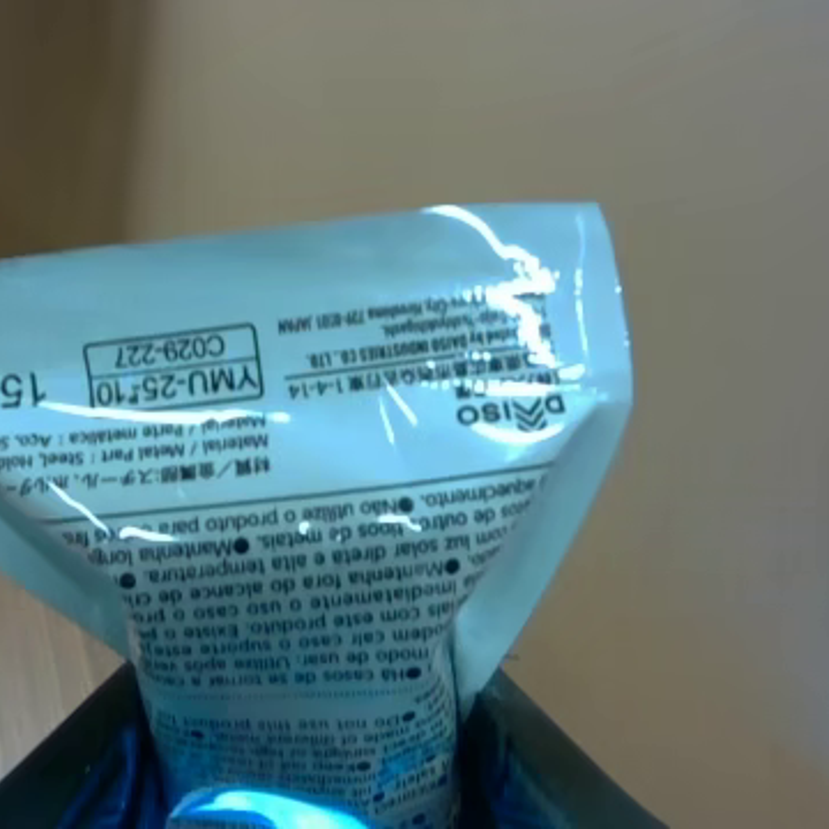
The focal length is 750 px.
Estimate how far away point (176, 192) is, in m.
0.648
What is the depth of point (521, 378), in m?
0.067
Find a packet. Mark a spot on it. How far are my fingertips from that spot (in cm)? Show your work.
Where the fingertips would meet: at (311, 686), depth ≈ 9.5 cm
Packet: at (261, 436), depth ≈ 6.6 cm
Ahead = object depth - fingertip depth = 6.6 - 9.5 = -2.9 cm
Right of the fingertips ≈ -0.4 cm
Down from the fingertips ≈ -3.3 cm
Straight-line distance = sqrt(ahead^2 + right^2 + down^2) = sqrt((-2.9)^2 + (-0.4)^2 + (-3.3)^2) = 4.4 cm
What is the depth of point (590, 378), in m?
0.068
